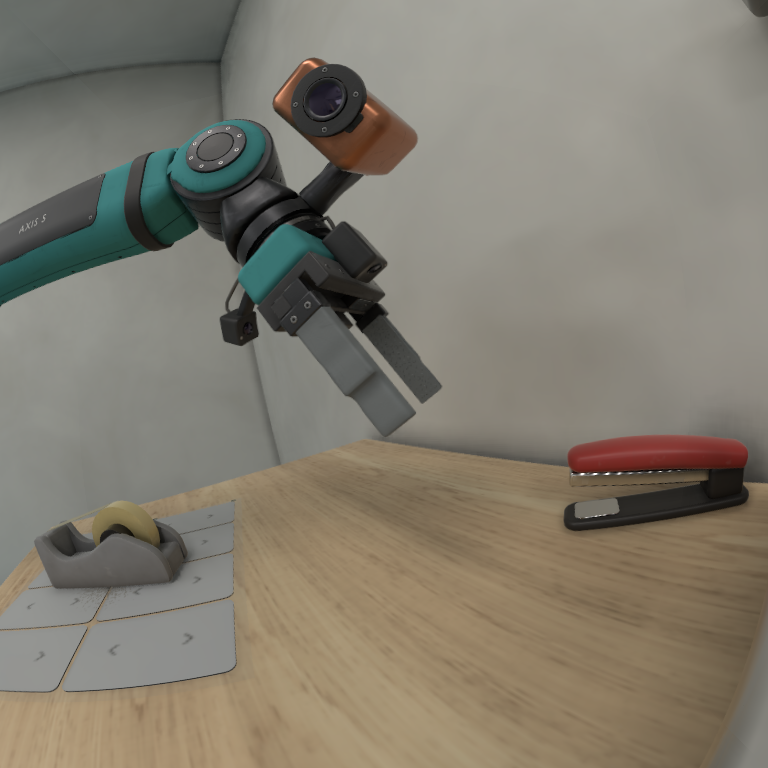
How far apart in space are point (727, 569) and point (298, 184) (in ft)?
3.180

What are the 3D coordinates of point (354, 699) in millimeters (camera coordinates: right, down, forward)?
(-14, 145, 138)

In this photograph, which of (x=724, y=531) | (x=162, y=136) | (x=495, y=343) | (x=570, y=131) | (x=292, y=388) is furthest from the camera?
(x=162, y=136)

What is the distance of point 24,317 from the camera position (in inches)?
39.48

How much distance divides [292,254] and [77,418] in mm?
1419

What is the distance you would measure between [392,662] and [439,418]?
421mm

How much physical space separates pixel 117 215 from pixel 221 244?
1342mm

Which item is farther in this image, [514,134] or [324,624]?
[514,134]

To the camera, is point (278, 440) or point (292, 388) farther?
point (278, 440)

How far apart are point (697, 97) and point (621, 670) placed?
0.380 metres

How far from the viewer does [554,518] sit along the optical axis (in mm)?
271

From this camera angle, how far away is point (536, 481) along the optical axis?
354 mm

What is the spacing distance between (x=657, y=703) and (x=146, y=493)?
5.070 feet

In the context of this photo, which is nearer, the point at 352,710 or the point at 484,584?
the point at 352,710

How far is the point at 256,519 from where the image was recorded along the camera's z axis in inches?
16.10

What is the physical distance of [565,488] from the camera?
31.9cm

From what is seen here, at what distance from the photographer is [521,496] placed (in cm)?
33.0

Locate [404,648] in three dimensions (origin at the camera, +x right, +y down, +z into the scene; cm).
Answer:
(1.1, 13.8, 17.1)

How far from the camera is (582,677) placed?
4.65 inches

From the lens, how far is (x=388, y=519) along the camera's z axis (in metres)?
0.349

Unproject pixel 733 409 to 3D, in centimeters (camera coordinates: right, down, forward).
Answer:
(27.8, 2.0, 22.2)

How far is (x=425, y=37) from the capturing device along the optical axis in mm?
383

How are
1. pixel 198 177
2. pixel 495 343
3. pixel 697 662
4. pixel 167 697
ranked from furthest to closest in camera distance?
pixel 495 343
pixel 198 177
pixel 167 697
pixel 697 662
